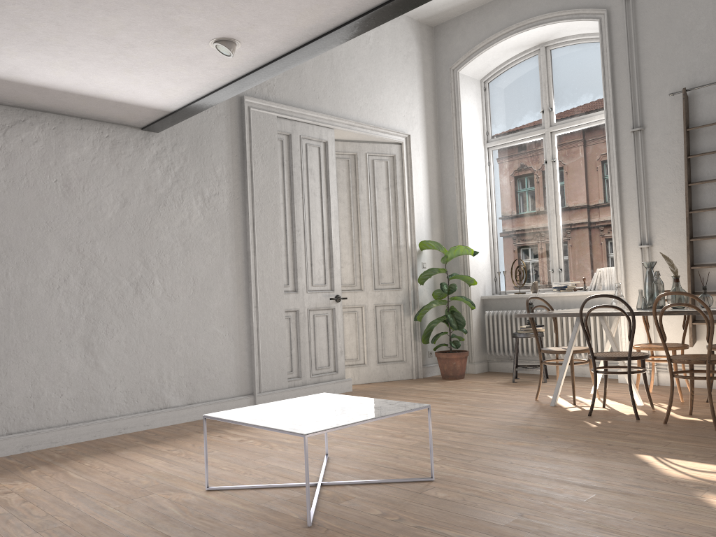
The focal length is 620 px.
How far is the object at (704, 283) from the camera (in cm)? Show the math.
Endpoints: (707, 274), (712, 305)
Physical size ≈ 24.3 cm
Apparent size = √((712 - 707)² + (305 - 274)²) = 31 px
Depth = focal length × physical size / apparent size = 620 × 24.3 / 31 = 486.0 cm
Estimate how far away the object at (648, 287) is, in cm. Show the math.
Endpoints: (649, 261), (649, 308)
Physical size ≈ 39.0 cm
Apparent size = 308 - 261 = 47 px
Depth = focal length × physical size / apparent size = 620 × 39.0 / 47 = 514.5 cm
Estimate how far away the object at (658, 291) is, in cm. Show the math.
Endpoints: (656, 271), (661, 308)
Physical size ≈ 30.2 cm
Apparent size = √((661 - 656)² + (308 - 271)²) = 37 px
Depth = focal length × physical size / apparent size = 620 × 30.2 / 37 = 506.1 cm
